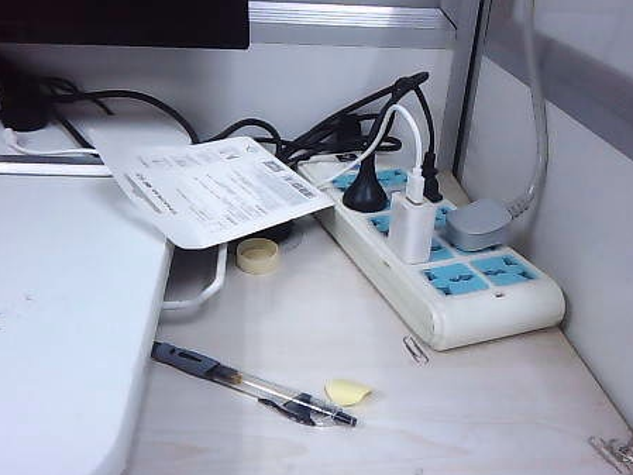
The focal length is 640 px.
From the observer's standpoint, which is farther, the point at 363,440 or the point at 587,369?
the point at 587,369

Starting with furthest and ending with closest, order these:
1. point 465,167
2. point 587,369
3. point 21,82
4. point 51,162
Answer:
point 465,167 > point 21,82 > point 51,162 > point 587,369

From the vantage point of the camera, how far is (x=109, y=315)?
33.0 centimetres

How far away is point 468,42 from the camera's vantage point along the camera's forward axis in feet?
2.028

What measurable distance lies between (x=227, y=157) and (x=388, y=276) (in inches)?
6.60

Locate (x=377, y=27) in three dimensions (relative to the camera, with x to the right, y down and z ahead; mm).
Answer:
(56, -195, 606)

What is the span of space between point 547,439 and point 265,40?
16.84 inches

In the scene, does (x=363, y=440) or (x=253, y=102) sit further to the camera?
(x=253, y=102)

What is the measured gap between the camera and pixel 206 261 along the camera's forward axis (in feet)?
1.486

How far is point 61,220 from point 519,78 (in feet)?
1.222

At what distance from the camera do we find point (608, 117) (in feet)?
1.328

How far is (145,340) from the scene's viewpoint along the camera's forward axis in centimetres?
31.8

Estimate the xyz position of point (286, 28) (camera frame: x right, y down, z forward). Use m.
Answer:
(-0.027, -0.192, 0.602)

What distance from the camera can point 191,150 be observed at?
20.20 inches

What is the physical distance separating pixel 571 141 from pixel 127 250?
306mm

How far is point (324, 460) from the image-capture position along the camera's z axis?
32.6 cm

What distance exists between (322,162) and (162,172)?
17.1cm

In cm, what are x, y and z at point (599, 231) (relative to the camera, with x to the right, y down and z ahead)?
(18.0, -0.3, 40.9)

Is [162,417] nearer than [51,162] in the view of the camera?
Yes

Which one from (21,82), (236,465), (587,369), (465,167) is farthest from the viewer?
(465,167)

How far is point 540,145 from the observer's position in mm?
489

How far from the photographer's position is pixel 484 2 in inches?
23.62

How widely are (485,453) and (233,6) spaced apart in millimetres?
353
